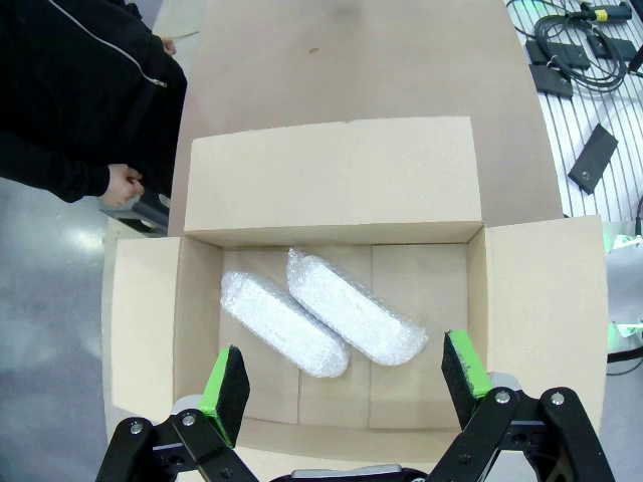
In terms of distance from the camera, by what margin does the surface at (180,187) exceed the surface at (433,210) (millimetres)? Answer: 197 millimeters
In terms of distance from the camera, by what margin does the surface at (121,357) exceed the surface at (576,242) (millimetres)? Answer: 125 millimeters
In terms of distance from the camera, by what margin does the surface at (20,327) exceed the surface at (350,176) (millimetres)? Answer: 1393 millimeters
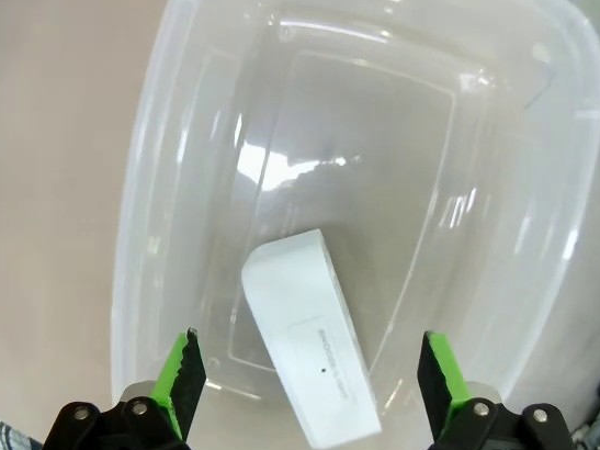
In terms of distance from the camera, by what margin does the surface at (63,260) exceed the bare clock near (312,335) (millimetres)? Answer: 78 millimeters
In terms of distance from the camera, by what margin does the surface at (89,228) exceed the surface at (472,81) (millimetres)? Answer: 40 millimeters
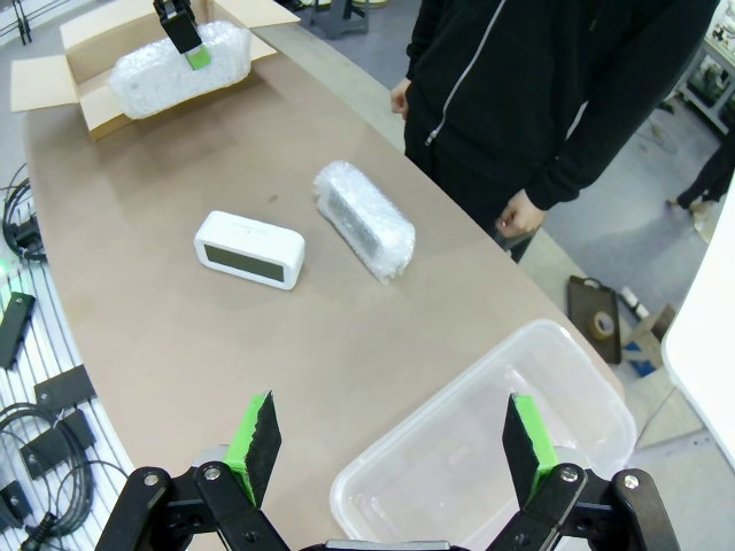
In terms of distance from the camera, by what margin does the surface at (657,196) exceed the bare white clock near (249,249) (millimetres)? Answer: 1774 millimeters
In terms of distance from the camera, by what margin does the surface at (407,272) exceed the surface at (472,448) (millimetres)? Answer: 108 millimeters
